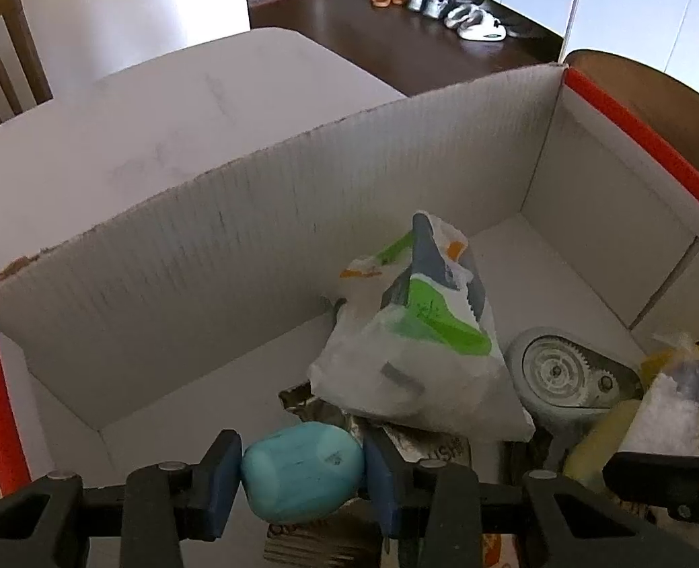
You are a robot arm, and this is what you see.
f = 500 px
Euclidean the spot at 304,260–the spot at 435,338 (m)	0.086
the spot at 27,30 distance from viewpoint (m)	0.741
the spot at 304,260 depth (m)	0.218
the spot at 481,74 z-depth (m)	1.811
